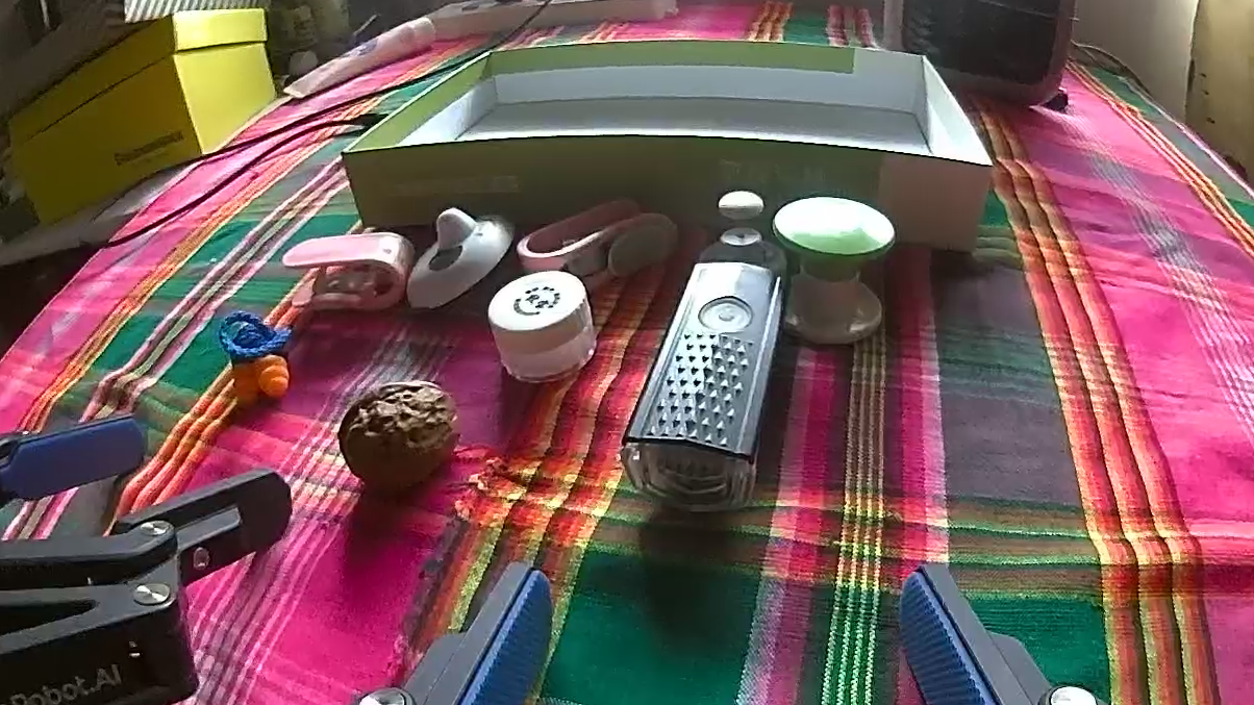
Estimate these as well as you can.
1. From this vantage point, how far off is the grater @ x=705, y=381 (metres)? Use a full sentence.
The range from the camera to the grater @ x=705, y=381 is 0.135 metres.
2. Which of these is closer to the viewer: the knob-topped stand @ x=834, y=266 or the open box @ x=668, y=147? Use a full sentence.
The knob-topped stand @ x=834, y=266 and the open box @ x=668, y=147 differ in depth, and the closer of them is the knob-topped stand.
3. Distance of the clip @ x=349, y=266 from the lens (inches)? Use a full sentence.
The range from the camera to the clip @ x=349, y=266 is 7.5 inches.
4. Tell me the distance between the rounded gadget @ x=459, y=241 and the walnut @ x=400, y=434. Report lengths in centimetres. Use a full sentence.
The segment joining the rounded gadget @ x=459, y=241 and the walnut @ x=400, y=434 has a length of 7.9 centimetres.
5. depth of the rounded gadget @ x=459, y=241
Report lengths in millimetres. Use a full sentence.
The rounded gadget @ x=459, y=241 lies at roughly 182 millimetres from the camera.
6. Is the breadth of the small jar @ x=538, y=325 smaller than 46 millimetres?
yes
